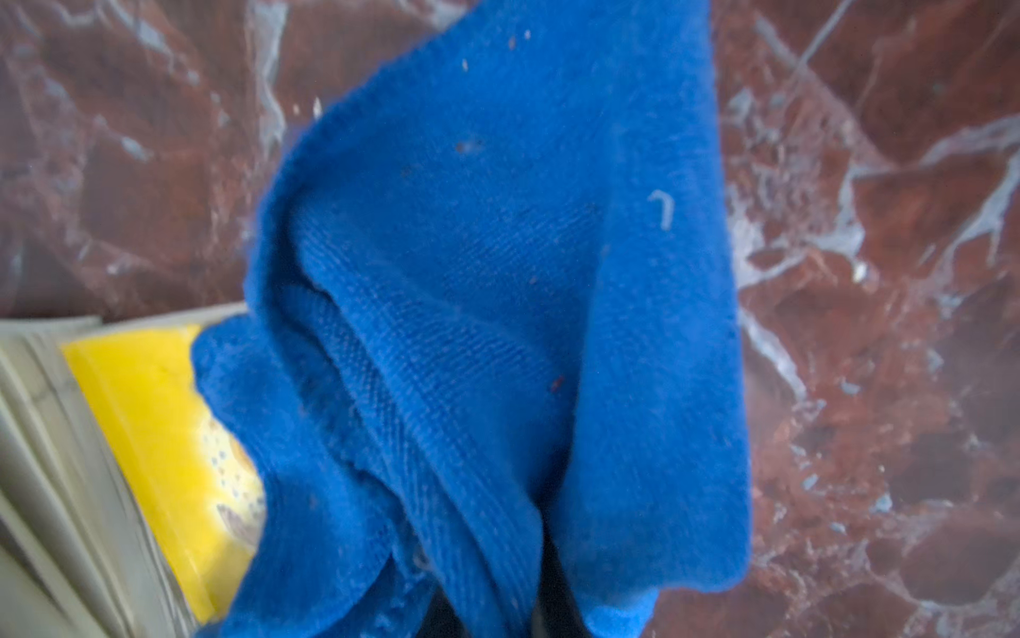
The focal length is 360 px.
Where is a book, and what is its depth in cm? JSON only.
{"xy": [133, 497], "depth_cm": 11.1}
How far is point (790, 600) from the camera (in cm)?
12.6
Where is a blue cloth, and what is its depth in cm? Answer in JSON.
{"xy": [473, 174], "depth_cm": 8.0}
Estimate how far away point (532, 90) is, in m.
0.07
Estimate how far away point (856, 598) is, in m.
0.12
